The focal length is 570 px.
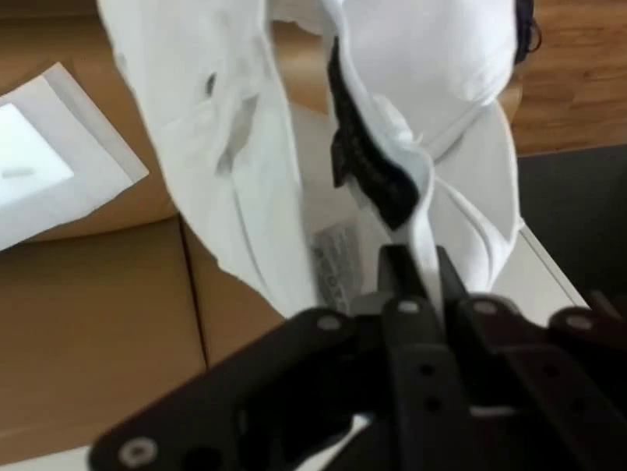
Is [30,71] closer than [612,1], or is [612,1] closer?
[30,71]

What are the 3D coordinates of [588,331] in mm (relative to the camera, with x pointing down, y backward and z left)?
(20, -117, -56)

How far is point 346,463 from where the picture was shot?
8.6cm

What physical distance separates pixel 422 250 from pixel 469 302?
0.029 metres

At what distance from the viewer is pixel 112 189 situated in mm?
1203

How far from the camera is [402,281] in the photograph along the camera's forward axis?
14.6 cm

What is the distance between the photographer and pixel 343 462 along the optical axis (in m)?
0.087

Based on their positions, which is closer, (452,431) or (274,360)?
(452,431)

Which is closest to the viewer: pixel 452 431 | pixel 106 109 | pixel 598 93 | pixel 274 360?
pixel 452 431

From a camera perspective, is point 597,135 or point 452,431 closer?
point 452,431

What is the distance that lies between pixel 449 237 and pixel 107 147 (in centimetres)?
107.8

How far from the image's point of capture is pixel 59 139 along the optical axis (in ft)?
3.558

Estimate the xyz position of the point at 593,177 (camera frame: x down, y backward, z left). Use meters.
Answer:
(-0.233, -2.285, -1.122)

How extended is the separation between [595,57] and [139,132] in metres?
1.645

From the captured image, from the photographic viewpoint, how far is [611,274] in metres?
2.784

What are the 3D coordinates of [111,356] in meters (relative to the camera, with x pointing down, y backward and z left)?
(0.246, -1.165, 0.410)

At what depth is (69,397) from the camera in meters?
1.121

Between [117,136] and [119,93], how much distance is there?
0.086 m

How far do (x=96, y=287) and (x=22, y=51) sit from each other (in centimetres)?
49.7

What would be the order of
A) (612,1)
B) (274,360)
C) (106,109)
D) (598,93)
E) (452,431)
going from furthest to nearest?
(598,93) → (612,1) → (106,109) → (274,360) → (452,431)

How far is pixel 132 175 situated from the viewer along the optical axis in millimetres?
1206

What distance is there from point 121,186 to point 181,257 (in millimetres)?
220

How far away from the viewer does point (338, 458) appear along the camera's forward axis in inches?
3.46
